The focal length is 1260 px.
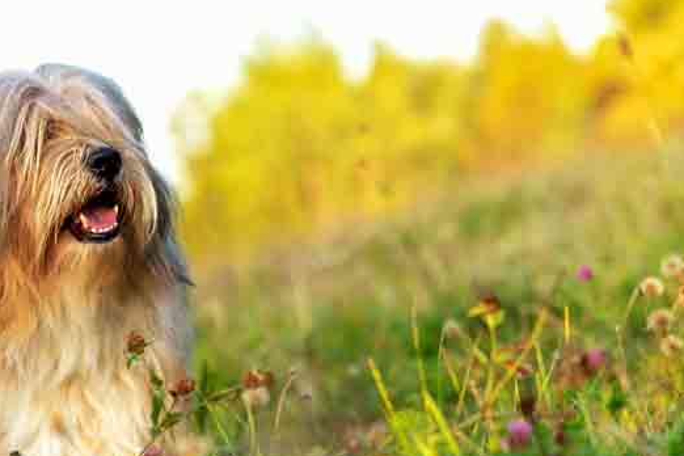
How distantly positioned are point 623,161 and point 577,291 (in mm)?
11196

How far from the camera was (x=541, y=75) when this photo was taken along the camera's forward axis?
4739cm

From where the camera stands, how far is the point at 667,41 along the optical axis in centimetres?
3638

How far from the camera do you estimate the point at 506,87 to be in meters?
48.0

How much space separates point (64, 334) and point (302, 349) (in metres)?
2.49

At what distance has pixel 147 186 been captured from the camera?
14.0 feet

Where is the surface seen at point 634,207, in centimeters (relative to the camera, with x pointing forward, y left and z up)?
(896, -205, 14)

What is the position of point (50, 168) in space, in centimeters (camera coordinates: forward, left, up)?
(422, 98, 20)

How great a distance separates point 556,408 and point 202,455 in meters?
0.97

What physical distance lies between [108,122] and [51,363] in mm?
890

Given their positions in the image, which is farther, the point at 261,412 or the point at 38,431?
the point at 261,412

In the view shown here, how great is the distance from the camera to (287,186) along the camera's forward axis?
39.0 m

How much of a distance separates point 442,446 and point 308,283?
723cm

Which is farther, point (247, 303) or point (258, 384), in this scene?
point (247, 303)

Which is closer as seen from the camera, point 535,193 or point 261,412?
point 261,412

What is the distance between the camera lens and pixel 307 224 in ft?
70.7

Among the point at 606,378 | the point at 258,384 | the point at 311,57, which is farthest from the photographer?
the point at 311,57

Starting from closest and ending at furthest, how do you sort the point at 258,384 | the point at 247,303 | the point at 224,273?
the point at 258,384 → the point at 247,303 → the point at 224,273

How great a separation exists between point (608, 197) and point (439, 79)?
3917 centimetres

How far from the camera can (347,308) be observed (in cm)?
767

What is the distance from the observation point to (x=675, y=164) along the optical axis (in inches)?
426

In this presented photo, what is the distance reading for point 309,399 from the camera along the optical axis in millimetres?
4727

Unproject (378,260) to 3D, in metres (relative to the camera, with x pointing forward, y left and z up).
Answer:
(11.26, -0.32, -0.29)
